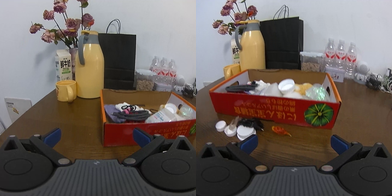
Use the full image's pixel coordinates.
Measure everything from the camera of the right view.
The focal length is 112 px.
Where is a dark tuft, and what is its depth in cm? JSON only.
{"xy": [250, 122], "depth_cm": 21.9}
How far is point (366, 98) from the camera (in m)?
0.39
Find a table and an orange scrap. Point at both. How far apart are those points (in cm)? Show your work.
Table: at (362, 120), depth ≈ 27.3 cm
Orange scrap: at (280, 130), depth ≈ 22.2 cm
Offset in the image plane ≈ 21.9 cm
Depth offset = 27.3 − 22.2 = 5.1 cm
Distance = √(offset in the image plane² + depth offset²) = √(21.9² + 5.1²) = 22.5 cm
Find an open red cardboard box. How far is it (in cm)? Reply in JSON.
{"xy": [279, 108], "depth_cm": 22.8}
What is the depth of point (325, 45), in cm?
57.3
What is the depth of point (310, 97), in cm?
24.9
